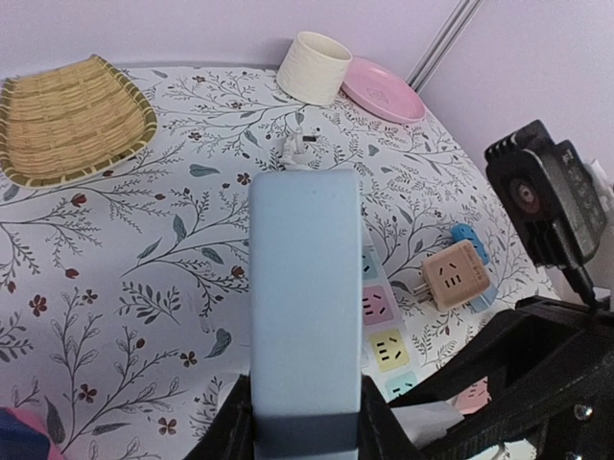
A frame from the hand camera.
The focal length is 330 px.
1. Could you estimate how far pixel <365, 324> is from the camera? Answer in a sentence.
In camera coordinates, pixel <365, 324> has a depth of 10.3 inches.
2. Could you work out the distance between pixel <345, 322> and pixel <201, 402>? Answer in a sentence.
Going straight from pixel <345, 322> to pixel <201, 402> covers 7.5 inches.
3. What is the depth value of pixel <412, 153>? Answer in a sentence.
Pixel <412, 153> is at a depth of 20.2 inches.
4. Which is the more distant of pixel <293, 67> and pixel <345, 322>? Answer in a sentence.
Of the two, pixel <293, 67> and pixel <345, 322>, the farther is pixel <293, 67>.
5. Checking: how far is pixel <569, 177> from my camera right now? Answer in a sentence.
Looking through the camera, pixel <569, 177> is about 3.2 inches away.
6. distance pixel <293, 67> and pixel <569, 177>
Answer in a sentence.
The distance separating pixel <293, 67> and pixel <569, 177> is roughly 16.9 inches.
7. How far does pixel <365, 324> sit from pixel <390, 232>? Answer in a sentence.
The distance of pixel <390, 232> from pixel <365, 324> is about 6.0 inches.
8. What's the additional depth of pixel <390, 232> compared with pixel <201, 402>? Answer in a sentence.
The difference in camera distance, pixel <390, 232> minus pixel <201, 402>, is 6.9 inches.
